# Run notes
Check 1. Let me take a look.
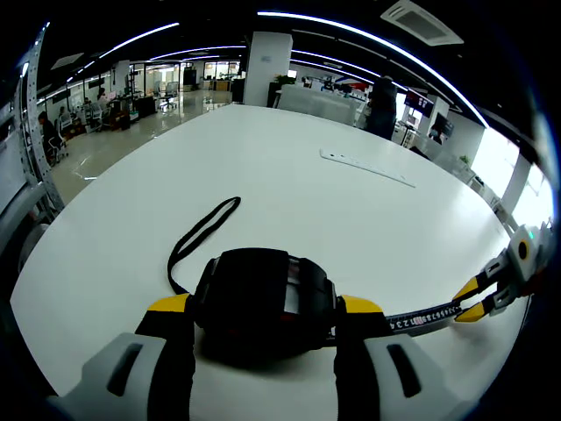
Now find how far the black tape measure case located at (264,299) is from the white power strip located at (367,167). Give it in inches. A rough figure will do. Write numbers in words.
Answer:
Eighteen inches
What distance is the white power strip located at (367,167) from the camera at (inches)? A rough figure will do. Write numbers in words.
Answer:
Sixteen inches
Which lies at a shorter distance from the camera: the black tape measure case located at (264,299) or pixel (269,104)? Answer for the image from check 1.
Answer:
The black tape measure case located at (264,299)
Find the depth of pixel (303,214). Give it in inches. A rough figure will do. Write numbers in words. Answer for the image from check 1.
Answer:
Ten inches
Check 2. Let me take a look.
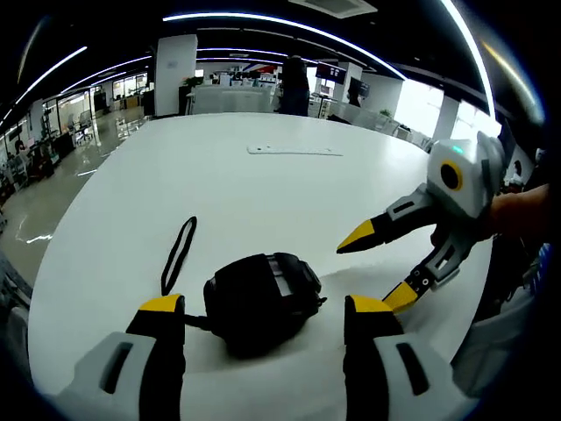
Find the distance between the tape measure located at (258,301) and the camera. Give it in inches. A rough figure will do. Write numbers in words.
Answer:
Four inches
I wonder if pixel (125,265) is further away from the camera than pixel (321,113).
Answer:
No
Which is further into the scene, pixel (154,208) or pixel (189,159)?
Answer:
Pixel (189,159)
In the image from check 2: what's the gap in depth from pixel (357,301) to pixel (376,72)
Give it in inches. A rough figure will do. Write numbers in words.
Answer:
One hundred fifty-four inches
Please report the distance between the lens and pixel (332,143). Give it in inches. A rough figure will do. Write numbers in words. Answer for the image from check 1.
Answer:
Twenty inches
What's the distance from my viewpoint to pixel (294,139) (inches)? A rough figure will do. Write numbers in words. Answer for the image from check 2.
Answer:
Twenty-three inches
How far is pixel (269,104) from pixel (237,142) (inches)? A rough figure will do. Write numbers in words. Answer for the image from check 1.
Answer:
One hundred seventy-five inches
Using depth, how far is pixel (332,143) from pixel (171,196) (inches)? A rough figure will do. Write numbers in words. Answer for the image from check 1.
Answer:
Nineteen inches
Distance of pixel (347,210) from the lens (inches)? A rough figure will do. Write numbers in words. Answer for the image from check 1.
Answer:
Ten inches
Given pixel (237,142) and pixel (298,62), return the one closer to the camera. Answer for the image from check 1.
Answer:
Pixel (237,142)
